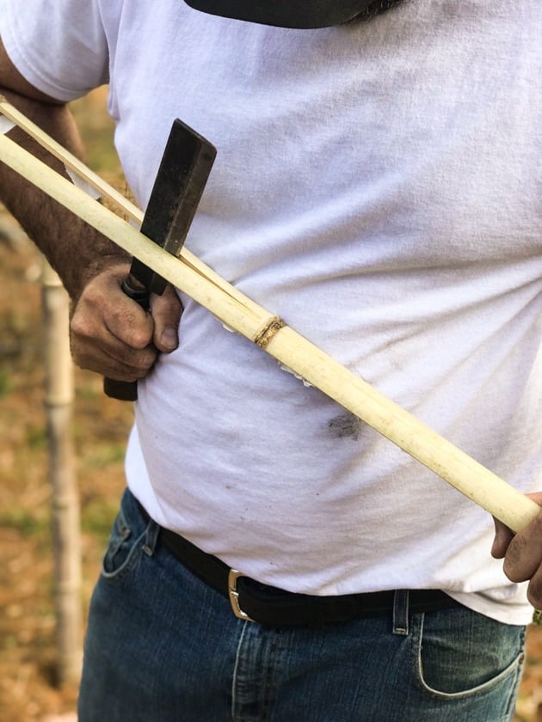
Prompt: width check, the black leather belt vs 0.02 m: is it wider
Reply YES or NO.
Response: YES

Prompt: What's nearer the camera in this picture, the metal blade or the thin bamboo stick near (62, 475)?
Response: the metal blade

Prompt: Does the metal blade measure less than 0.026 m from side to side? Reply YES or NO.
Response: NO

